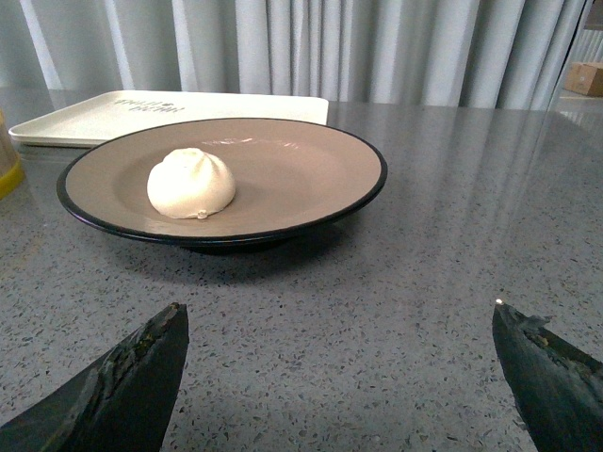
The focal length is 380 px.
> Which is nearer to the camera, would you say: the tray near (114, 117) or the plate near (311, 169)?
the plate
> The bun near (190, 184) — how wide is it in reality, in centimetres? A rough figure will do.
around 6 cm
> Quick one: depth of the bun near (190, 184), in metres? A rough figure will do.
around 0.23 m
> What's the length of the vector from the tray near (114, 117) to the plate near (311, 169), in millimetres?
around 407 mm
